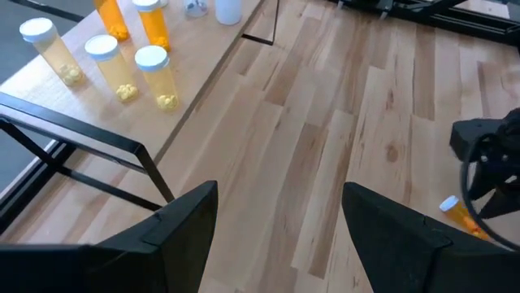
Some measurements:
Query: Which way would a fan aimed from the white bottle at (228, 15) at the white cap at (38, 31) push the air, left or right as seen by the camera?
Result: left
Query: On a mirror-reversed display of this view, which side of the white bottle at (228, 15) would the orange medicine bottle at (122, 33) show up on, left or right?
Result: right
Query: In a Cartesian frame with y pointing up over the image, would subtracting the y of the yellow bottle at (152, 60) from the y of the white bottle at (228, 15) give a positive or negative number?
Result: positive
Query: Which side of centre would the white cap at (38, 31) appear on in a copy of this photo wrongly mirrored left-to-right twice, right or left?
Result: left
